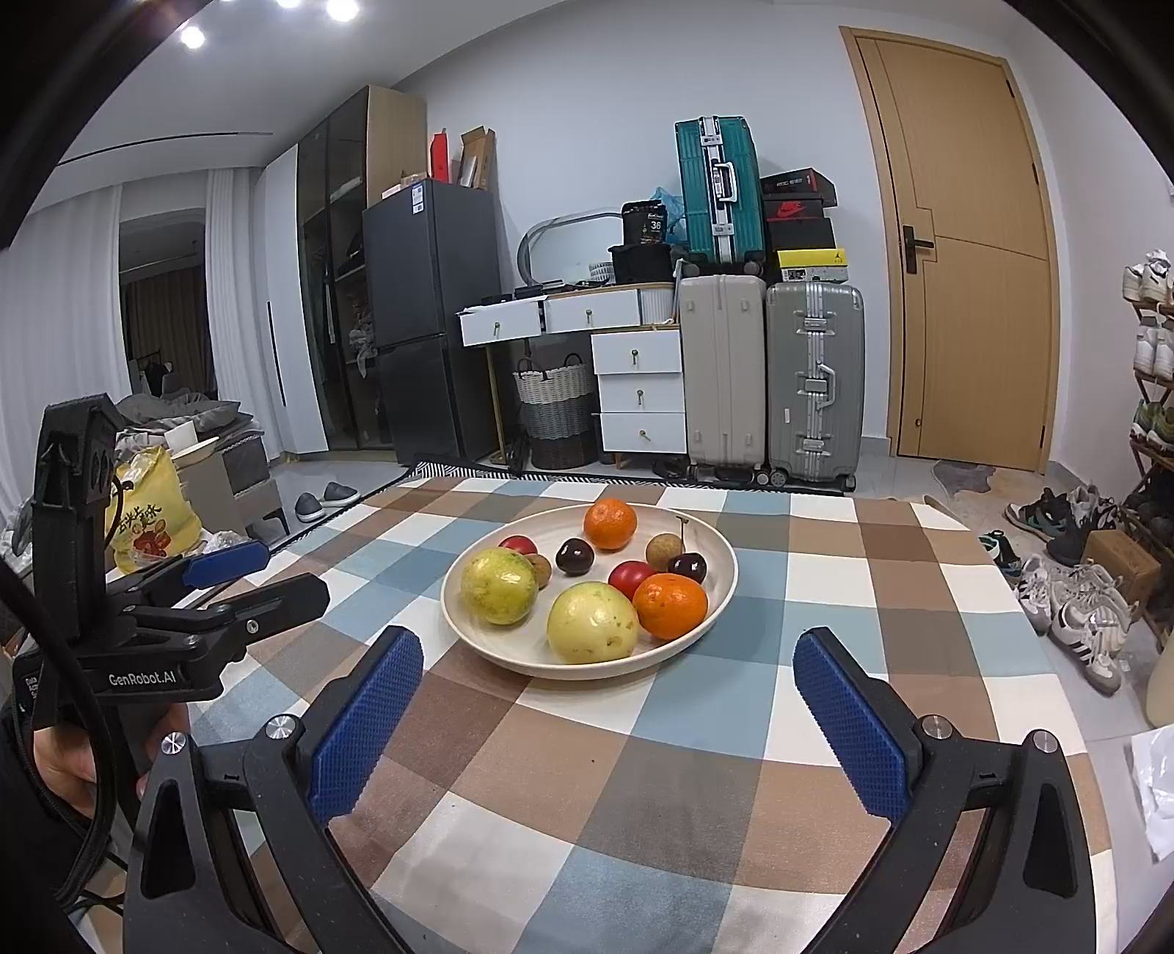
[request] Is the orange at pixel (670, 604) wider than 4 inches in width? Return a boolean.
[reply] false
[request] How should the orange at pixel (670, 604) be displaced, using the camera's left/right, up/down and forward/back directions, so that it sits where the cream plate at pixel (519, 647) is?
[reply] left: 3.4 inches, down: 1.3 inches, forward: 1.1 inches
